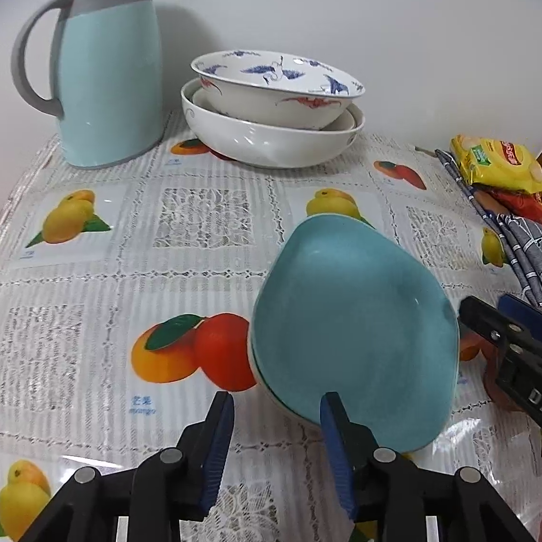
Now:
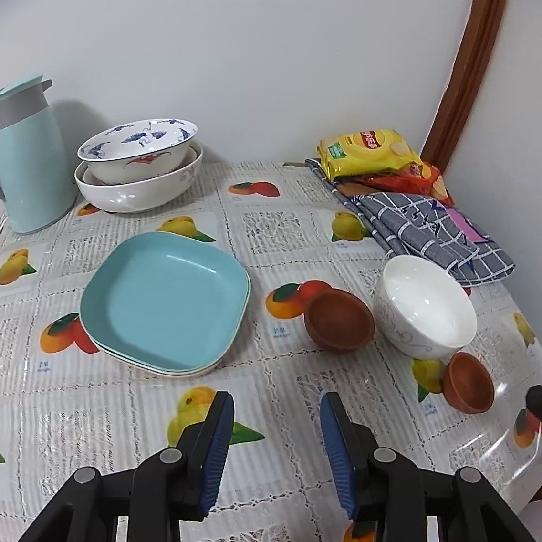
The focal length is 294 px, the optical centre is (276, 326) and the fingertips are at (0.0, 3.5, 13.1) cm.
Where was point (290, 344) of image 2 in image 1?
[469, 394]
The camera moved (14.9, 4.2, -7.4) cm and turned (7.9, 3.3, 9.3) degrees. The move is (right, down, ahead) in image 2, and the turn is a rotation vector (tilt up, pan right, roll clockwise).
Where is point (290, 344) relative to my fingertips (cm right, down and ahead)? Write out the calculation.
Same point in image 1: (469, 394)
Lens distortion: too large to triangulate
Depth by eye: about 28.1 cm
Right of the camera = (x - centre x) * depth / focal length = (290 - 276) * 28.1 / 294 = 1.3 cm
Down from the camera = (y - centre y) * depth / focal length = (344 - 326) * 28.1 / 294 = 1.7 cm
Offset = (right, down, depth) - fingertips = (1.3, 1.7, 28.1) - (0.0, 3.5, 13.1) = (1.3, -1.8, 15.0) cm
Would the fingertips close on that exact spot? no
